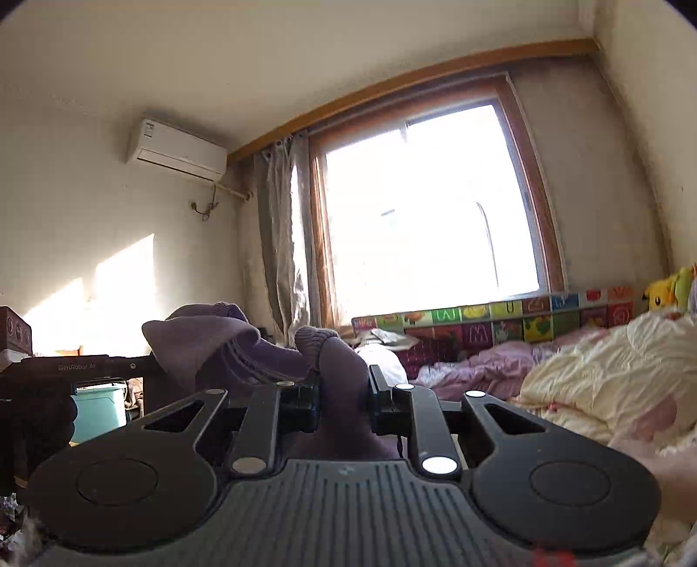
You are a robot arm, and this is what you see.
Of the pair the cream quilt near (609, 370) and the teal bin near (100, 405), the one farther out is the teal bin.
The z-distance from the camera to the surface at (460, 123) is 1.8 meters.
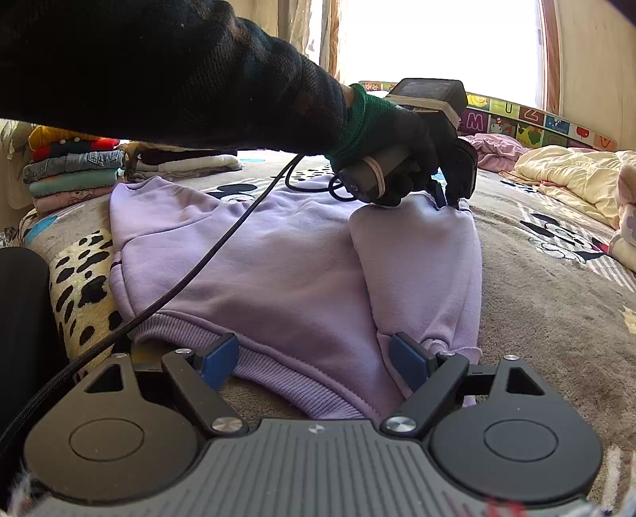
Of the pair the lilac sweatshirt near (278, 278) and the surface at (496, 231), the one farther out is the surface at (496, 231).
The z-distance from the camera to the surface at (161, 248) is 0.2 meters.
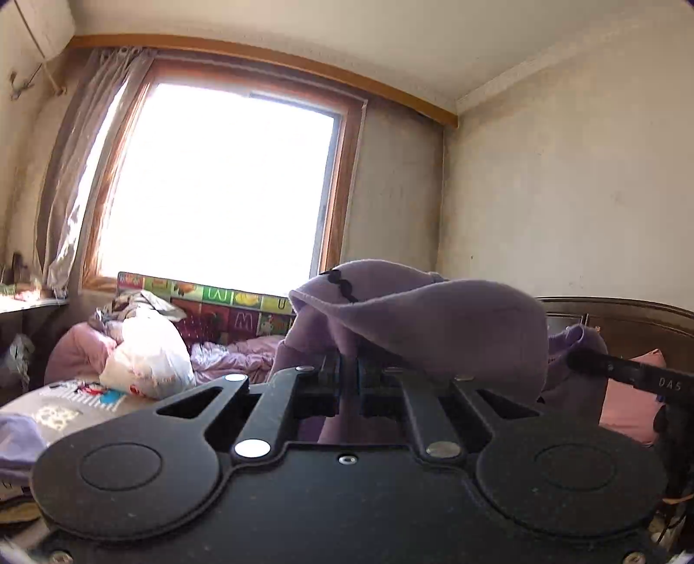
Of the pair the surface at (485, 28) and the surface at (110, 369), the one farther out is the surface at (485, 28).
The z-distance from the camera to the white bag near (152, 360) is 1.0 meters.
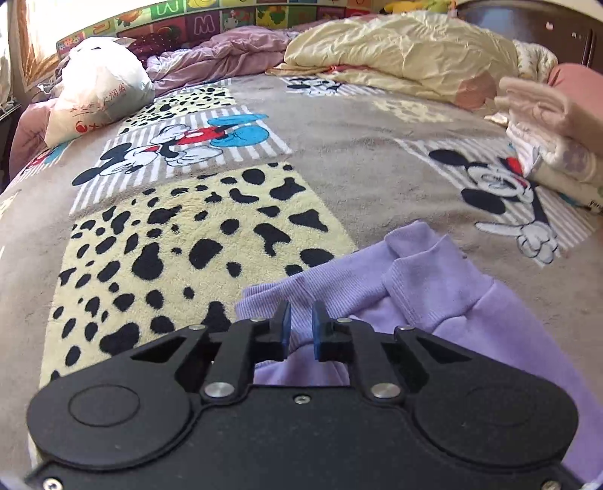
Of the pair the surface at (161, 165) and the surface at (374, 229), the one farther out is the surface at (161, 165).
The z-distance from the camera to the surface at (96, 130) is 0.6 meters.
